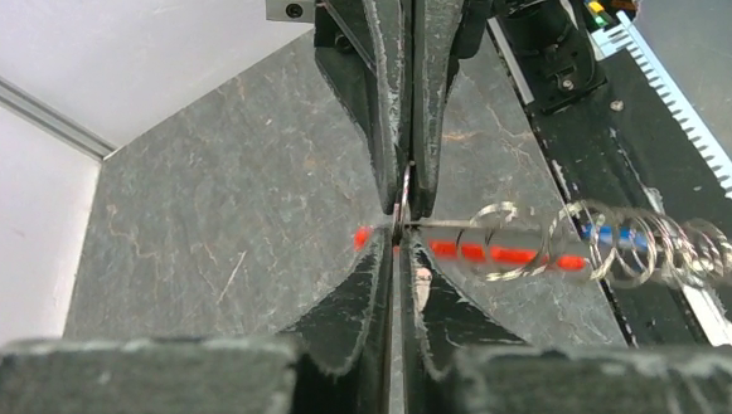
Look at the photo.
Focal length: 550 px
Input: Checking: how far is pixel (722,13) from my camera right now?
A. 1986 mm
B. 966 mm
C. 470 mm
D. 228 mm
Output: C.
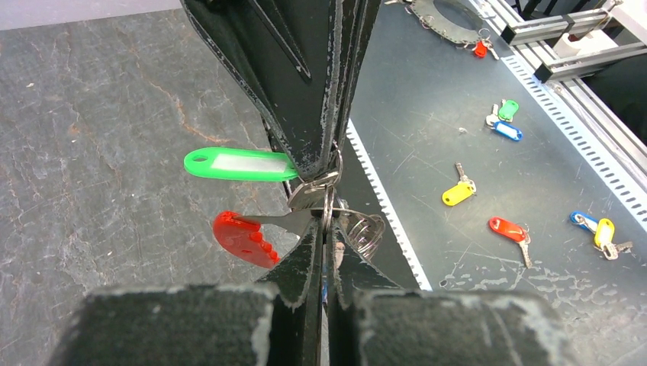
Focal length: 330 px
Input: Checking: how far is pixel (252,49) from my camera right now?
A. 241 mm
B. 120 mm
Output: B.
